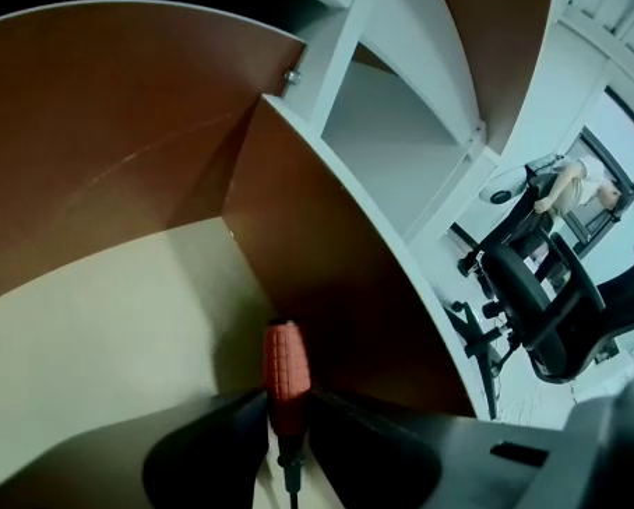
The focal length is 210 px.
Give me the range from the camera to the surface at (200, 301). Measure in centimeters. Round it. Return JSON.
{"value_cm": 11}
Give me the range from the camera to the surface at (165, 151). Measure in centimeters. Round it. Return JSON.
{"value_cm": 8}
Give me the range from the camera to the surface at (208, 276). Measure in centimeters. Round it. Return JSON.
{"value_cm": 13}
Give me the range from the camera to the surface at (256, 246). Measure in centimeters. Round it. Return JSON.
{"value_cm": 13}
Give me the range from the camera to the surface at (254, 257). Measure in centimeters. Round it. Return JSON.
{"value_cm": 14}
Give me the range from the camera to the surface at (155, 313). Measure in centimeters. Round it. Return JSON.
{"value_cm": 10}
